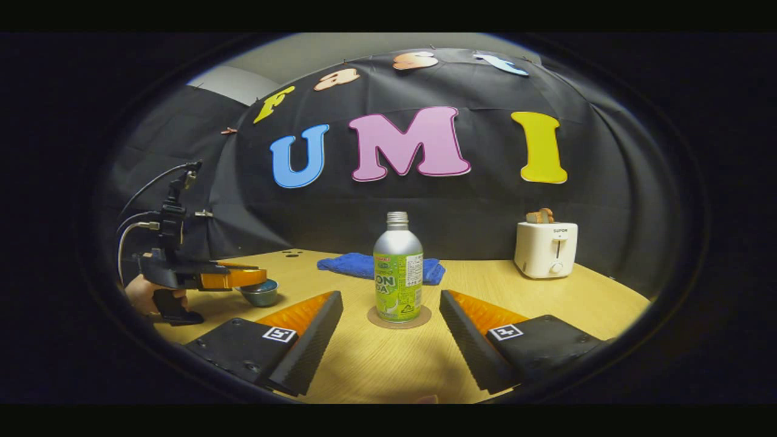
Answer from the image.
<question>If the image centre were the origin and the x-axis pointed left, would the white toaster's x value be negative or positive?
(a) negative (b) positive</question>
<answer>(a)</answer>
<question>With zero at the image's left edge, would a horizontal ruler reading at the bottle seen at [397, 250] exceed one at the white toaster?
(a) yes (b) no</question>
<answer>(b)</answer>
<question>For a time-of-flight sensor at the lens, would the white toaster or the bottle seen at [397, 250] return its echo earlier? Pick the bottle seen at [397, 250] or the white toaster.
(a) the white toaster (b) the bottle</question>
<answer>(b)</answer>
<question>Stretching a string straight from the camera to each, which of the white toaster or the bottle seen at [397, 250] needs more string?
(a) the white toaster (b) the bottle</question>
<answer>(a)</answer>
